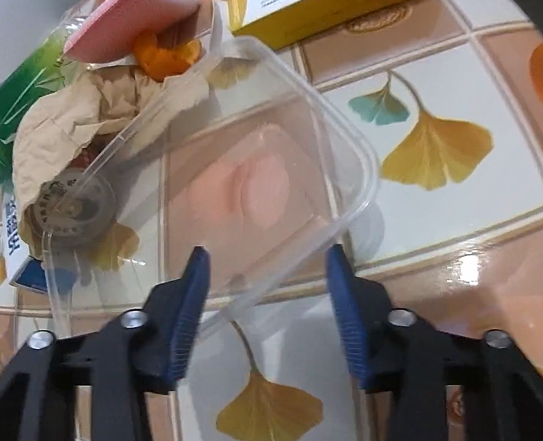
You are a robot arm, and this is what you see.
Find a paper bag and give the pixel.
<75, 118>
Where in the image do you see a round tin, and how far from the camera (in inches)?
<75, 209>, 6.9 in
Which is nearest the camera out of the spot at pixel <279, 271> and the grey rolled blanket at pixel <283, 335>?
grey rolled blanket not visible
